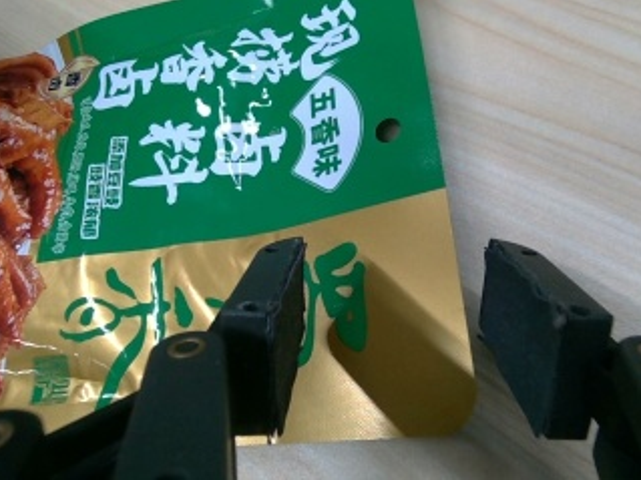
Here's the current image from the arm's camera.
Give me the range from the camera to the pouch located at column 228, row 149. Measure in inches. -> 5.7
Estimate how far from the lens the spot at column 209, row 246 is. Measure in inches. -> 5.4
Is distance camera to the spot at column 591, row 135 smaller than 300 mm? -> Yes
